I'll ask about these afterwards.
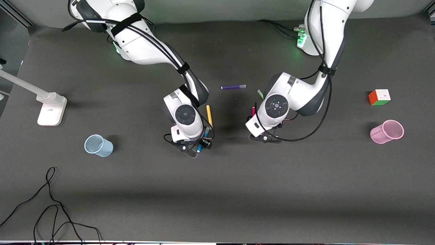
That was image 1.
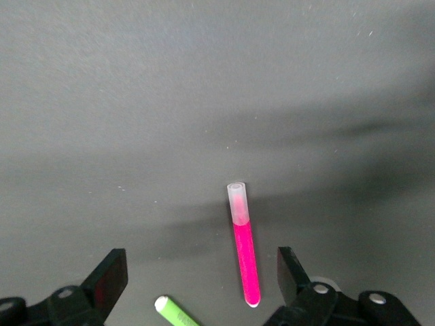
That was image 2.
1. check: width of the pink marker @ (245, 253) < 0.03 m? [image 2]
yes
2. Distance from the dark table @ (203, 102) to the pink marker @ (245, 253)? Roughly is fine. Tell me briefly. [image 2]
Between the pink marker @ (245, 253) and the dark table @ (203, 102), the distance is 0.14 m.
